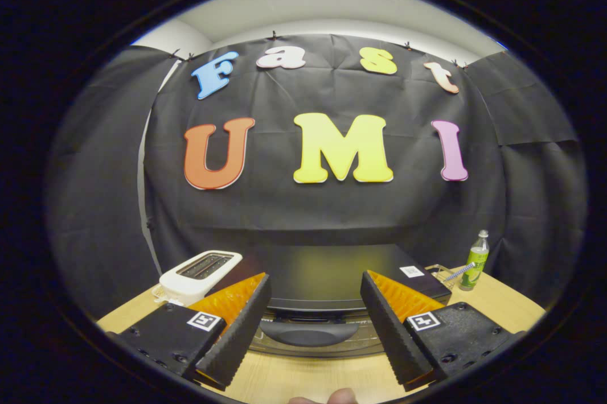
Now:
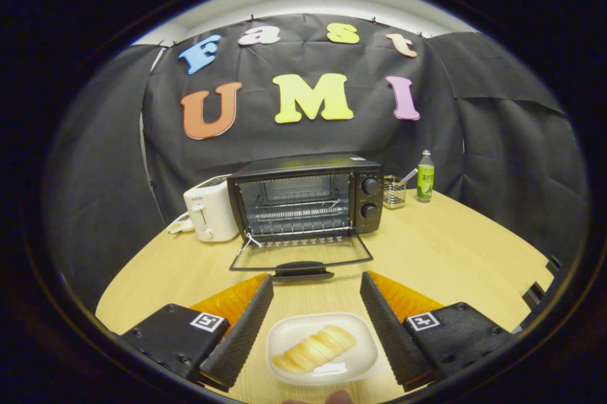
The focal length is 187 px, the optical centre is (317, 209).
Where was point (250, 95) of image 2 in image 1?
[265, 138]
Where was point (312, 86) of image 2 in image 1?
[343, 132]
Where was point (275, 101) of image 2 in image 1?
[296, 150]
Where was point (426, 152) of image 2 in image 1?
[483, 234]
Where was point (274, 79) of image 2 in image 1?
[296, 119]
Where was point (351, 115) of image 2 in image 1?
[390, 176]
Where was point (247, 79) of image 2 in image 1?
[263, 115]
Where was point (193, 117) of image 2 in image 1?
[196, 158]
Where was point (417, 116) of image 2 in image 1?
[465, 175]
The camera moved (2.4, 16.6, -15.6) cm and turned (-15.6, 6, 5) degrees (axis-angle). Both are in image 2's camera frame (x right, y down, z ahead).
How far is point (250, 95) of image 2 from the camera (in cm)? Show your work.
Same point in image 1: (265, 138)
Lens distortion: too large to triangulate
Depth ≈ 63.6 cm
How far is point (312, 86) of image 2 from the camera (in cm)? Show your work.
Same point in image 1: (343, 132)
Lens distortion: too large to triangulate
Depth ≈ 67.0 cm
